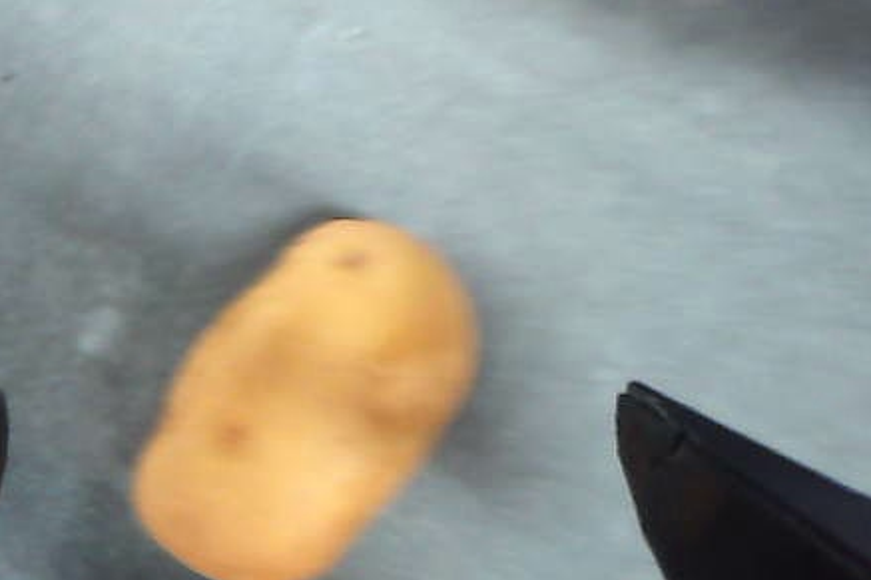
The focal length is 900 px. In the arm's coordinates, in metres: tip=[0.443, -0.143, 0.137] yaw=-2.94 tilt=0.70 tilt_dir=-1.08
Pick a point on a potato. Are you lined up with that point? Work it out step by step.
Potato: pixel (329, 377)
Going straight down, the gripper lands at: (401, 455)
Gap right in the image ≈ -0.014 m
Gap up in the image ≈ 0.016 m
Image right, in the arm's axes = (cos(yaw), sin(yaw)) = (cos(-2.94), sin(-2.94)) = (-0.980, -0.200)
Image up, in the arm's axes = (-sin(yaw), cos(yaw)) = (0.200, -0.980)
Move = gap right * image right + gap up * image up = -0.014 * (-0.980, -0.200) + 0.016 * (0.200, -0.980) = (0.017, -0.013) m
Target = tip + move = (0.443, -0.143) + (0.017, -0.013) = (0.460, -0.156) m
Length of the move = sqrt(0.017^2 + (-0.013)^2) = 0.021 m
Lined up (within 0.02 m)? 0.021 >= 0.02, so no
